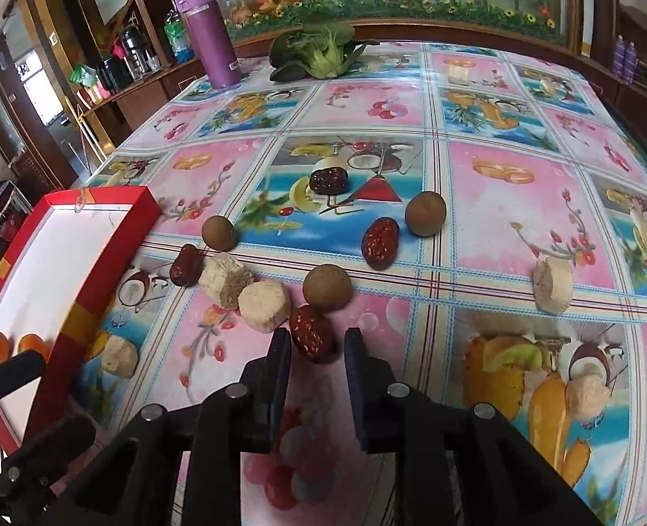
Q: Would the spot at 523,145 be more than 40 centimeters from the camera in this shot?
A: No.
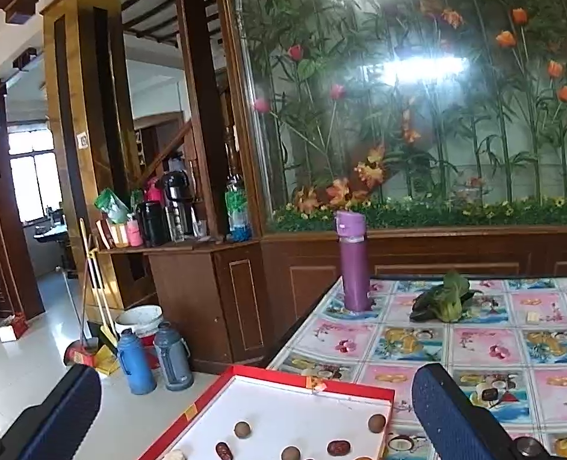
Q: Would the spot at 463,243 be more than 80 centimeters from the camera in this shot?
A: Yes.
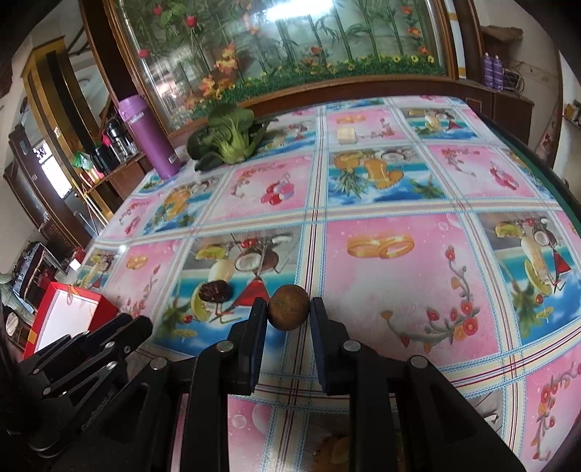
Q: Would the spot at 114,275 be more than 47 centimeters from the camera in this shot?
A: No.
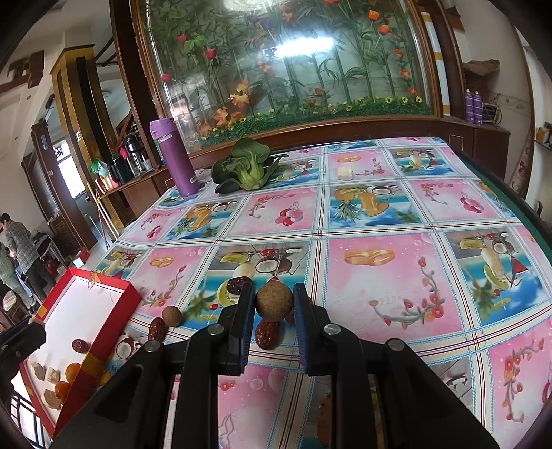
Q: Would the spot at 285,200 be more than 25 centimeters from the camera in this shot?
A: Yes.
